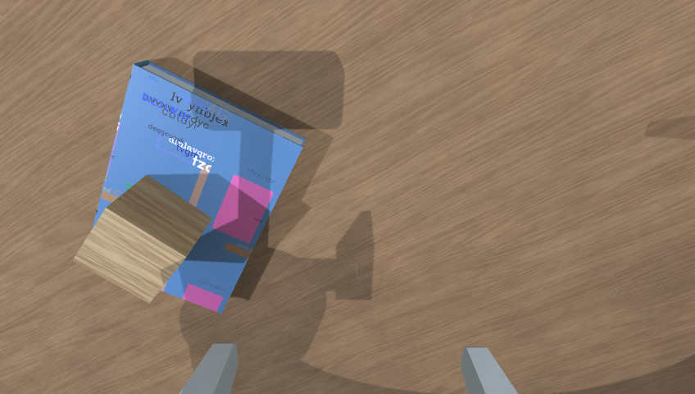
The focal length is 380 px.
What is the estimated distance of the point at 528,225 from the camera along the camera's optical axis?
30.6 cm

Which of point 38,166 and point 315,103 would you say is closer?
point 315,103

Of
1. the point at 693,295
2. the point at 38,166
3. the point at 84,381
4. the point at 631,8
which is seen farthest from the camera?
the point at 84,381

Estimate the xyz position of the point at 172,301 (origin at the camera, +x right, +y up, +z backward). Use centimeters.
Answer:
(-16.0, -9.6, -34.9)

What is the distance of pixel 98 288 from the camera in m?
0.344

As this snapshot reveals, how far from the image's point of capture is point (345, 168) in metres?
0.287

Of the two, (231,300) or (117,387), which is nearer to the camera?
(231,300)

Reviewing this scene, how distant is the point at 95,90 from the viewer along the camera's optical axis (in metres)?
0.265

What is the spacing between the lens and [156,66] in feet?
0.839

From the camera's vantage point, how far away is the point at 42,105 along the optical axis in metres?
0.270

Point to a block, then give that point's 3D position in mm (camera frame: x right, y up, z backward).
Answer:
(143,238), at (-127, -26, -237)

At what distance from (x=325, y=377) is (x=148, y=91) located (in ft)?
1.016

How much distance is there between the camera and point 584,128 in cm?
27.0

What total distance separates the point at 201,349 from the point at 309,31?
312 mm

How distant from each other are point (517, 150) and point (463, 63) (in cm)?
7.7

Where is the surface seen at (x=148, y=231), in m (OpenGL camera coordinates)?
(-0.124, -0.021, -0.237)

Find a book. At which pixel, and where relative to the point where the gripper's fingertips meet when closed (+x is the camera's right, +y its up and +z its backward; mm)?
(202,170), offset (-104, 63, -160)

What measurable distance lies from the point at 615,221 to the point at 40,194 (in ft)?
1.499

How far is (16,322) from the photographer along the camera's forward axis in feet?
1.198
